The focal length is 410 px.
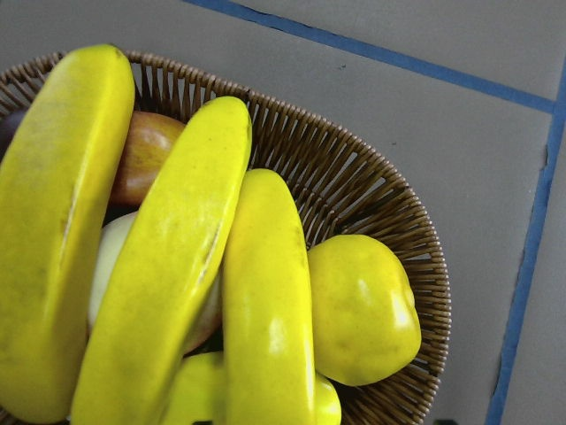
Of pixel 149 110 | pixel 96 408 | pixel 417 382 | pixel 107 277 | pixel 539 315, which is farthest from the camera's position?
pixel 539 315

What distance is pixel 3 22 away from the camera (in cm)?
27.8

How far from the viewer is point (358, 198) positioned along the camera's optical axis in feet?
0.840

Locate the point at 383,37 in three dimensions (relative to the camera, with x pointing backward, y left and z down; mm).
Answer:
(-292, -71, -124)

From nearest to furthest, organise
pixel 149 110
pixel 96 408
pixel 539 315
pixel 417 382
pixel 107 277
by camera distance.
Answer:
pixel 96 408 < pixel 107 277 < pixel 417 382 < pixel 149 110 < pixel 539 315

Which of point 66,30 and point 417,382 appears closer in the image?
point 417,382

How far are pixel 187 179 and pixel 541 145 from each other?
25.5 centimetres

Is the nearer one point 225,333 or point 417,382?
point 225,333

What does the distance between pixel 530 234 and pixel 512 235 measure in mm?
13

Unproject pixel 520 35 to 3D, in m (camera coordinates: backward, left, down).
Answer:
(-0.298, -0.173, -0.128)

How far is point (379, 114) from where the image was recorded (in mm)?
285

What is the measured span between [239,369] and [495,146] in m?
0.235

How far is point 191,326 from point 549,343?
247mm

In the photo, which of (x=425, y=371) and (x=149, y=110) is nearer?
(x=425, y=371)

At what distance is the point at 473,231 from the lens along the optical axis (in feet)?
0.919

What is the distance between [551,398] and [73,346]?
292mm

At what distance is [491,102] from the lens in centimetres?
29.1

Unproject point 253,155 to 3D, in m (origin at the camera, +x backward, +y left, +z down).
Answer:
(-0.258, 0.019, -0.035)

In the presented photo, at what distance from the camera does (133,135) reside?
0.213m

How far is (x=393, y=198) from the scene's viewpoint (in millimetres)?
240

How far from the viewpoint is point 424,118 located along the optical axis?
0.287 metres

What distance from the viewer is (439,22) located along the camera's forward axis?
295 mm

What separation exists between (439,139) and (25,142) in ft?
0.807
